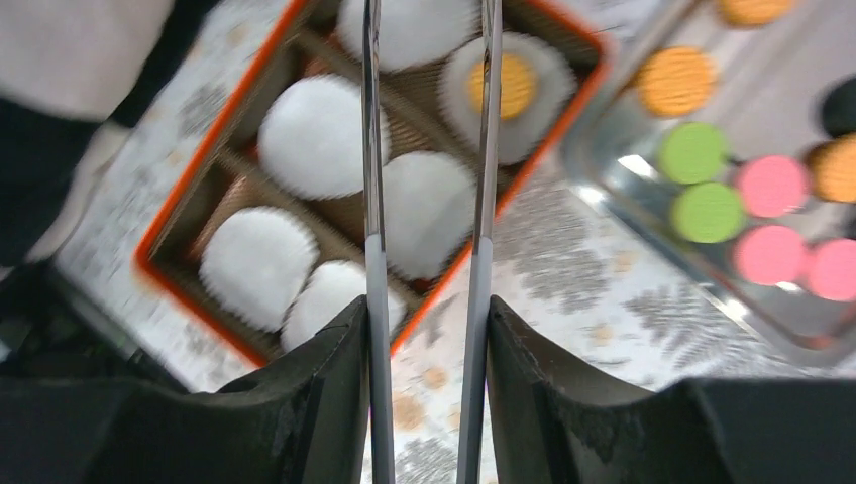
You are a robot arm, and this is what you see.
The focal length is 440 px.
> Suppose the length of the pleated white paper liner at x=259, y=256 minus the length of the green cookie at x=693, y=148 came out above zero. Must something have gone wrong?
no
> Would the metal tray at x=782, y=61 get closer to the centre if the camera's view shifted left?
no
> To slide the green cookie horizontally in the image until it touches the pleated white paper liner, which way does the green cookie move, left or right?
left
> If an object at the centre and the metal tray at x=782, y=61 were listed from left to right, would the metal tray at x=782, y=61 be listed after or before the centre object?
after
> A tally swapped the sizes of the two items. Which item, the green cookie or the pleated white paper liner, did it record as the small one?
the pleated white paper liner
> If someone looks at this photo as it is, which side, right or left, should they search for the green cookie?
right
